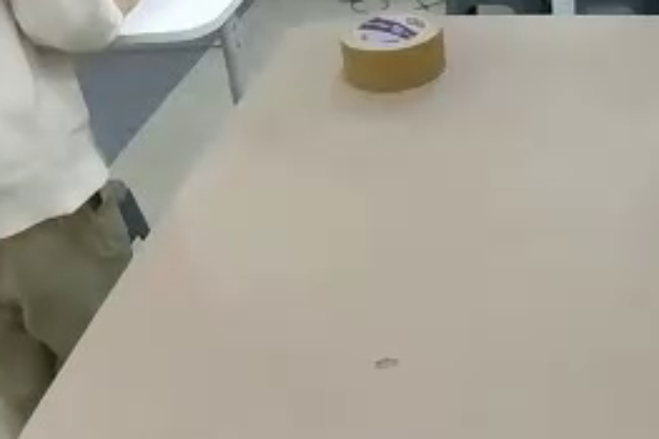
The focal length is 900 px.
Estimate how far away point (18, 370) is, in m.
1.205
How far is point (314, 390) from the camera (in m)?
0.597
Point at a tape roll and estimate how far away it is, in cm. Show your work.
Location: (394, 51)
Edge pixels: (344, 53), (444, 53)
Apparent size = 444 − 344 = 100 px
Real size ≈ 10.6 cm
Depth = focal length × real size ÷ apparent size = 900 × 10.6 ÷ 100 = 95.4 cm
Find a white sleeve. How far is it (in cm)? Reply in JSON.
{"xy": [66, 11], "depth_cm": 88.8}
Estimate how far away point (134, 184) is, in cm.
247.4
